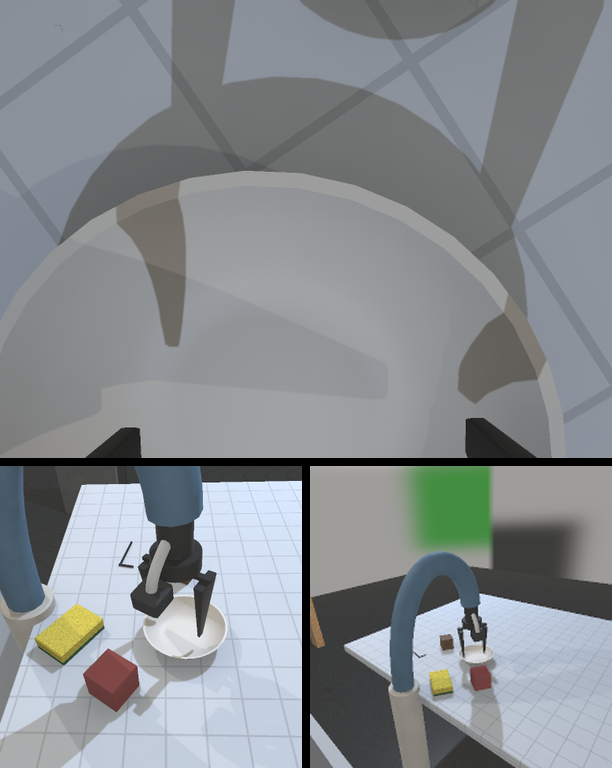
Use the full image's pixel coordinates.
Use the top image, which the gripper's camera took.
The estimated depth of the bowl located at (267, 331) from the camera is 4.6 inches.
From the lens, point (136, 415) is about 4.7 inches away.
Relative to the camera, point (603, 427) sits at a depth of 4.8 inches.
